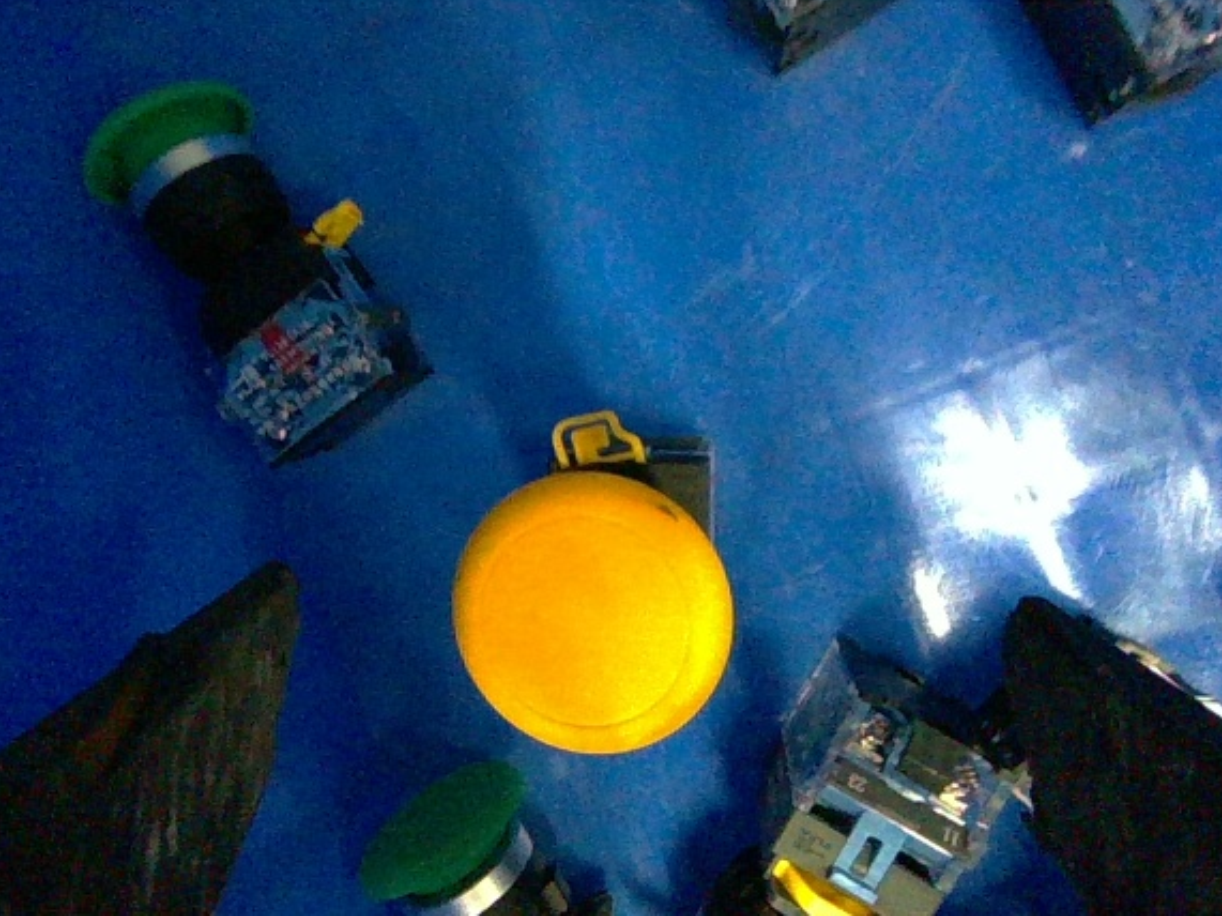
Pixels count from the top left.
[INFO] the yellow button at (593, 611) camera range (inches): 4
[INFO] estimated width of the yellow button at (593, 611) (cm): 4
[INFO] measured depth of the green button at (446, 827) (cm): 17
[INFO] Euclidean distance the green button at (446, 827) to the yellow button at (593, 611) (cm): 9
